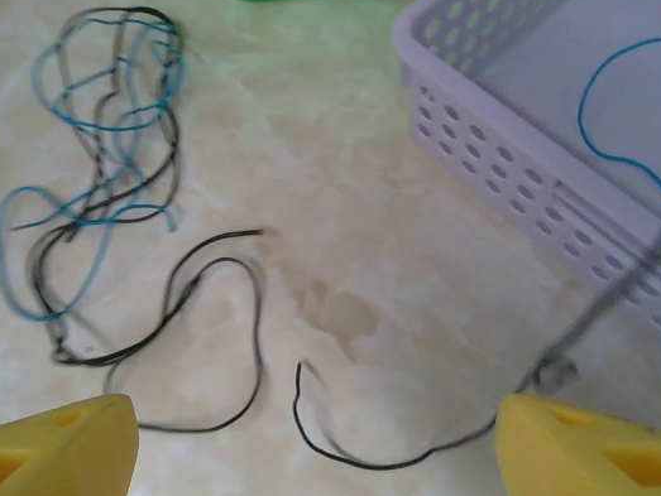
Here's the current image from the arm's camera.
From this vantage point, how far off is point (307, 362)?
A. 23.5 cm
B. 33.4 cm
A. 23.5 cm
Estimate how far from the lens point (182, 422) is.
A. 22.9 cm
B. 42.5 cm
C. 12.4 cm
A. 22.9 cm
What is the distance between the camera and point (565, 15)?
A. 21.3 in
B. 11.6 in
B. 11.6 in
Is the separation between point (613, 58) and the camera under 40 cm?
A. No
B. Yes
B. Yes
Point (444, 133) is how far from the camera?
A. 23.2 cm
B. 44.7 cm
A. 23.2 cm
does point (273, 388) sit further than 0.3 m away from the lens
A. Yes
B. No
B. No
